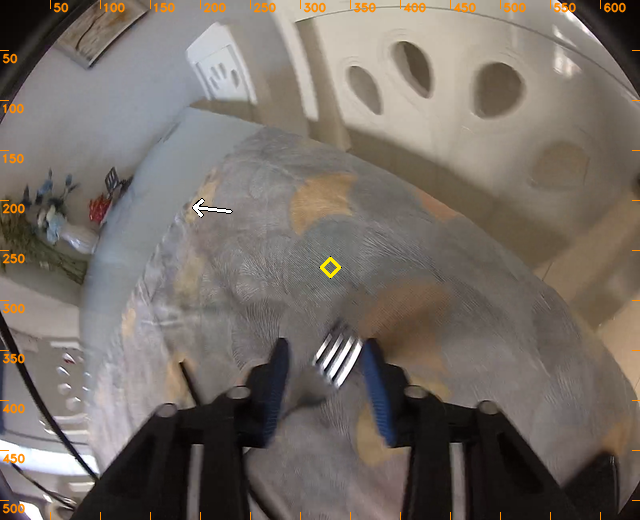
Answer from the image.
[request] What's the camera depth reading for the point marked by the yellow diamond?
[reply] I'd say 16.2 cm.
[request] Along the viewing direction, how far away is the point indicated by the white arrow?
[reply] Somewhere near 26.4 cm.
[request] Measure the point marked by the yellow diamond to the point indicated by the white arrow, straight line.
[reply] 20.7 cm or so.
